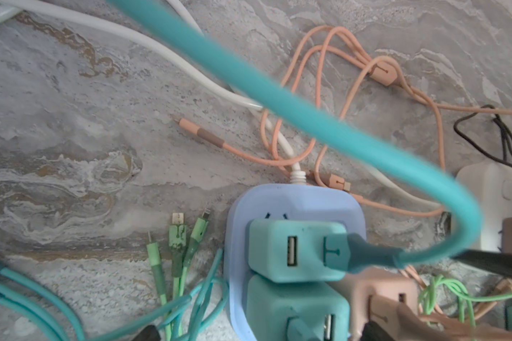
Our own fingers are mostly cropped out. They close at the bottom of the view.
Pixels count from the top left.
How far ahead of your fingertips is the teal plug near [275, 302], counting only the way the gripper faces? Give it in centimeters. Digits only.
1.2
